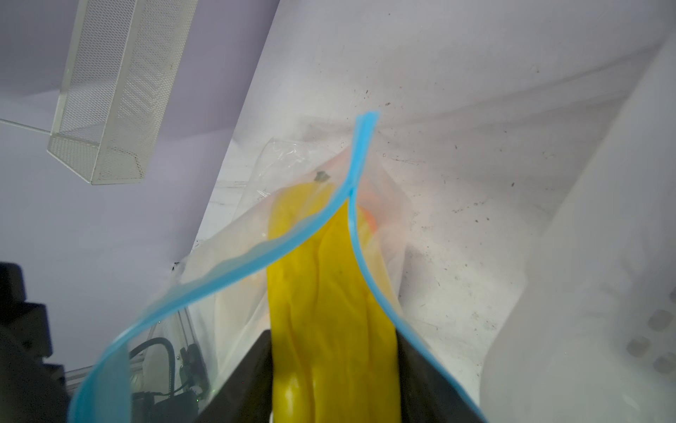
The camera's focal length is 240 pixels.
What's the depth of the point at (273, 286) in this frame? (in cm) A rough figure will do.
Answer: 8cm.
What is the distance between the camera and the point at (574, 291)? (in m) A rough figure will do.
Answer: 0.14m.
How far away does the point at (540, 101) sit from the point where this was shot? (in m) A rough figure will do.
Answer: 0.17m.
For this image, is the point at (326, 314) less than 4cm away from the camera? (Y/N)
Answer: N.
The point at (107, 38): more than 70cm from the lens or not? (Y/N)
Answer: N.
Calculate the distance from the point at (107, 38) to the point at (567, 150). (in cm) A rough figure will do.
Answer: 54cm.
